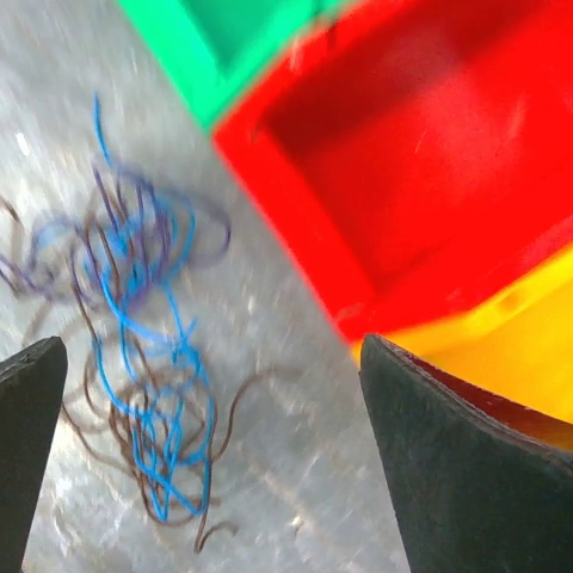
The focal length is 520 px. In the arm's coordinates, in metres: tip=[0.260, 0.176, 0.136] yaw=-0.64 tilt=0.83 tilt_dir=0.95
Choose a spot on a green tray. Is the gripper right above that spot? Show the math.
Green tray: pixel (182, 24)
Where the gripper would land: (218, 306)
Error right in the picture ≈ -0.015 m
Error up in the picture ≈ 0.129 m
Picture right, in the arm's axes = (cos(yaw), sin(yaw)) = (cos(-0.64), sin(-0.64)) = (0.802, -0.597)
Picture up, in the arm's axes = (-sin(yaw), cos(yaw)) = (0.597, 0.802)
Move = error right × picture right + error up × picture up = -0.015 × (0.802, -0.597) + 0.129 × (0.597, 0.802) = (0.065, 0.112) m
New position = tip + move = (0.260, 0.176) + (0.065, 0.112) = (0.325, 0.288) m
Length of the move = √(0.065² + 0.112²) = 0.129 m
Lined up (within 0.02 m)? 0.129 ≥ 0.02, so no
